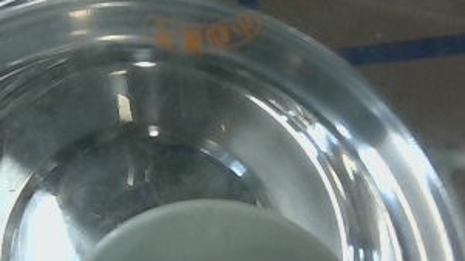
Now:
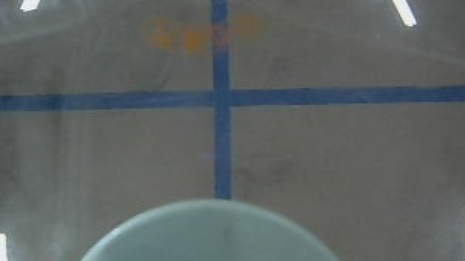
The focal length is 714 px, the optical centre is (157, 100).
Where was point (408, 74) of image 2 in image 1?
out of view
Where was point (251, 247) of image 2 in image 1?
moved
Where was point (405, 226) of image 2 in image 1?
out of view
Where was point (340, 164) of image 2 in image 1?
out of view
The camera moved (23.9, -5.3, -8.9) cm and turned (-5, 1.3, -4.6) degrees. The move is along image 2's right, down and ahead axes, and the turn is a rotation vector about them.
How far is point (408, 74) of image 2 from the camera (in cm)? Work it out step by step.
In image 1: out of view, so can't triangulate
Estimated depth ≈ 42.6 cm
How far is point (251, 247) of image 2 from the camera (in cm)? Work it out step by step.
In image 1: it moved, so can't triangulate
Estimated depth ≈ 15.4 cm
